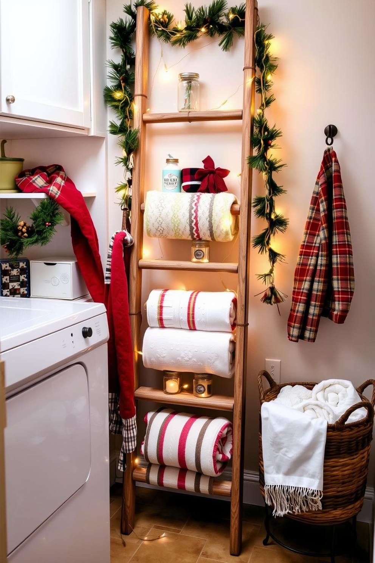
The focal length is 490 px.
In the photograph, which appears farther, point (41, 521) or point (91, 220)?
point (91, 220)

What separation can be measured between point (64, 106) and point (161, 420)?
1.23 metres

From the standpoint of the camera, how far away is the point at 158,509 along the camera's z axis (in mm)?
2039

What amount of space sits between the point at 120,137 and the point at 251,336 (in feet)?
3.25

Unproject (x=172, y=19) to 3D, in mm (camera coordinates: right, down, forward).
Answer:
(-61, -1036, 1938)

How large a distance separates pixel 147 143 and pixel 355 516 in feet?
5.35

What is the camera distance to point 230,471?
2080 millimetres

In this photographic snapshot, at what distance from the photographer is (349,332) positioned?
1.90 m

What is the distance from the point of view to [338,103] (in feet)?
5.92

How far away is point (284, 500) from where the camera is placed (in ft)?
5.25

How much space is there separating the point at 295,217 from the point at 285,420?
30.8 inches

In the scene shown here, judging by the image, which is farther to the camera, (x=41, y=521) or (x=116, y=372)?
(x=116, y=372)

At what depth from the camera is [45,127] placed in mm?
1731

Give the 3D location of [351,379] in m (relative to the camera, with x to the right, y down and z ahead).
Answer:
(0.64, 0.38, 1.92)

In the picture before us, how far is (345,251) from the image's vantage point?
1732 mm

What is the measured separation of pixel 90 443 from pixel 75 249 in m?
0.80

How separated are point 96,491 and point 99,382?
1.04 feet

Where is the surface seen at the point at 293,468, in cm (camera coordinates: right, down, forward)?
(34, 60, 158)

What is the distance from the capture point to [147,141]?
2047mm

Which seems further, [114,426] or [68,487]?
[114,426]

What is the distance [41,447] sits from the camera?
3.82 ft
